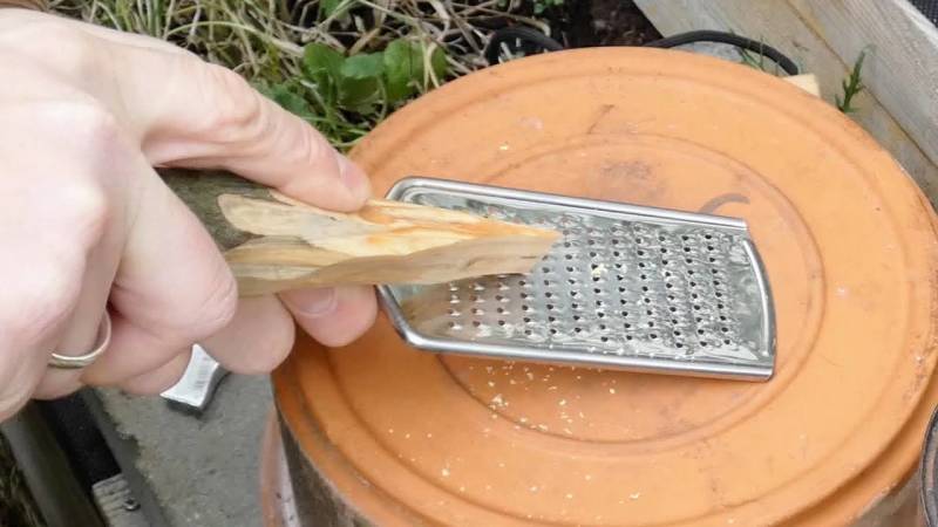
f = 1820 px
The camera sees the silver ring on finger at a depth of 55.9cm.
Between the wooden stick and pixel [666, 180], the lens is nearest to the wooden stick.
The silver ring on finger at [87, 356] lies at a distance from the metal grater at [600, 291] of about 20.4cm.
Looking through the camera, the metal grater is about 67.6cm away.
